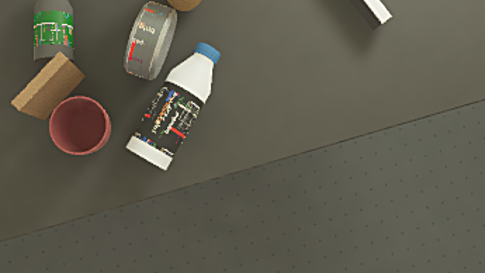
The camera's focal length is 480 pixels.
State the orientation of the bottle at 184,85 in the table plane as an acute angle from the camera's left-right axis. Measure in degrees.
Around 61 deg
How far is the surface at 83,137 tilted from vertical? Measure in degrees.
Around 90 deg
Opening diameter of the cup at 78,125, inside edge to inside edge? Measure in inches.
Around 2 inches
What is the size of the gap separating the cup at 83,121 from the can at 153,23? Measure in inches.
Around 2 inches
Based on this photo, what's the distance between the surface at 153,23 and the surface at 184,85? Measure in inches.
Around 3 inches
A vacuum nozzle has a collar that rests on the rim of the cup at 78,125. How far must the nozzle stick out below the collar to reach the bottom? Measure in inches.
Around 2 inches
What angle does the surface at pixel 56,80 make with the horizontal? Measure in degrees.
Around 89 deg
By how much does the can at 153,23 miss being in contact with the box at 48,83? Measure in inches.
Around 2 inches
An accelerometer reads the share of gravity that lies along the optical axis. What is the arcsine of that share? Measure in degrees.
Around 82 deg
